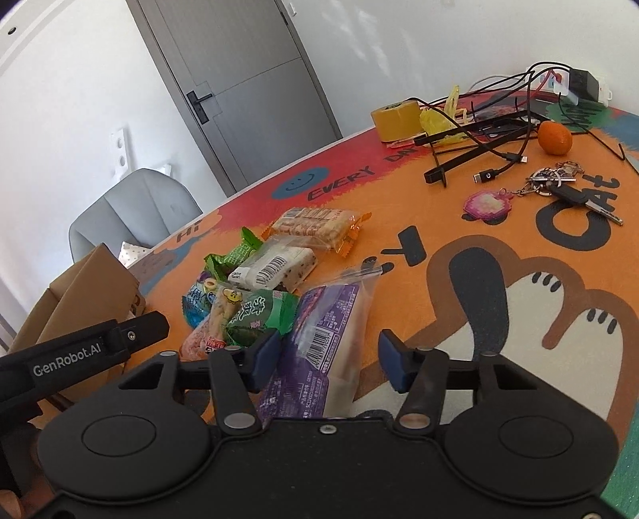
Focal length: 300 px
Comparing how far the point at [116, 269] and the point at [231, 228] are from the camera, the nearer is the point at [116, 269].
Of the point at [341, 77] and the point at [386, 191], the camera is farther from the point at [341, 77].
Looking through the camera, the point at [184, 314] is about 0.25 meters away.
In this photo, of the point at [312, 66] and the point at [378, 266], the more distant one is the point at [312, 66].
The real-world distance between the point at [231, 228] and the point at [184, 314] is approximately 0.18 meters.
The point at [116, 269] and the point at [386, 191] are 0.32 meters apart.
